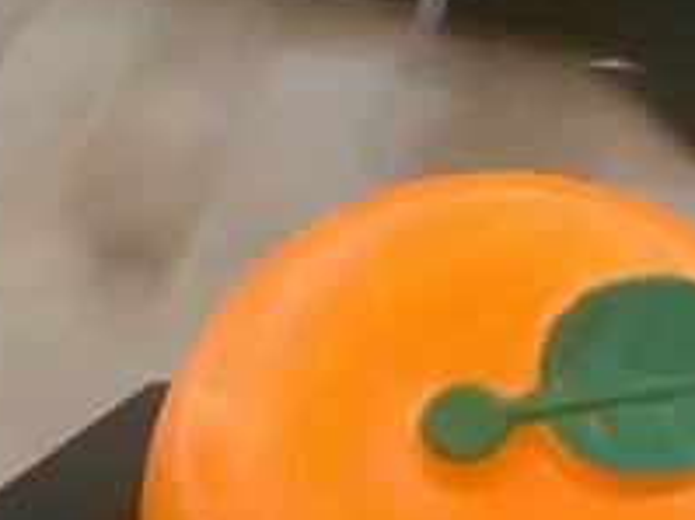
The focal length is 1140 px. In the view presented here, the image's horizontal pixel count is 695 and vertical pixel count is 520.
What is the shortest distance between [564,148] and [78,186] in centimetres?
17.9

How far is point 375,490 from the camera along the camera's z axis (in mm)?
70

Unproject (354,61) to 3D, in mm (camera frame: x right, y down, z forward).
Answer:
(3, -80, 454)

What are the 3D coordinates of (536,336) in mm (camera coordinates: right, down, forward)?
(12, 5, 74)

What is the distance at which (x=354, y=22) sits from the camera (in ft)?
1.569

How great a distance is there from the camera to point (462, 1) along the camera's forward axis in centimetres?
48.3

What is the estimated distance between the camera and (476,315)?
7.5 centimetres

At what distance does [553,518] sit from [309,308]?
0.022m

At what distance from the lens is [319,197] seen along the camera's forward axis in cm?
38.5

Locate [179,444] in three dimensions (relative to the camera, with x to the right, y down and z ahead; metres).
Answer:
(-0.011, 0.013, 0.078)

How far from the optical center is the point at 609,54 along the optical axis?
0.481m

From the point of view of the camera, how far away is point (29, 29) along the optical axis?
44.2 cm

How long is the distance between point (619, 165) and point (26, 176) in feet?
0.700

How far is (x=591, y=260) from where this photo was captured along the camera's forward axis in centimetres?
7.7

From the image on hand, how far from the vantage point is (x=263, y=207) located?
37.7 centimetres

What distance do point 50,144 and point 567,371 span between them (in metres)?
0.341
